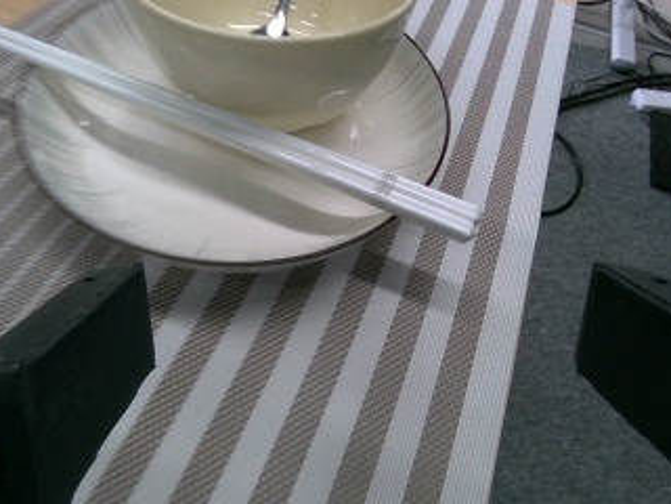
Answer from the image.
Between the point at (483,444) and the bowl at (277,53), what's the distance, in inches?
6.0 inches
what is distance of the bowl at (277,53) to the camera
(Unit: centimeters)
15.1 centimeters
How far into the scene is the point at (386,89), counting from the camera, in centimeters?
23.5 centimeters
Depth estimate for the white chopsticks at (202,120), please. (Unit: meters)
0.179 meters
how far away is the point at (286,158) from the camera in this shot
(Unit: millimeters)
172 millimeters
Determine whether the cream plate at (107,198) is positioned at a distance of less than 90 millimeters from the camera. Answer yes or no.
No
